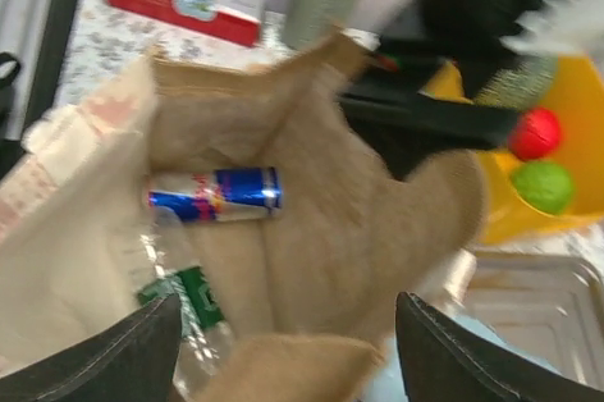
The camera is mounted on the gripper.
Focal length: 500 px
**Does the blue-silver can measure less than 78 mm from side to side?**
yep

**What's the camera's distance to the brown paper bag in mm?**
480

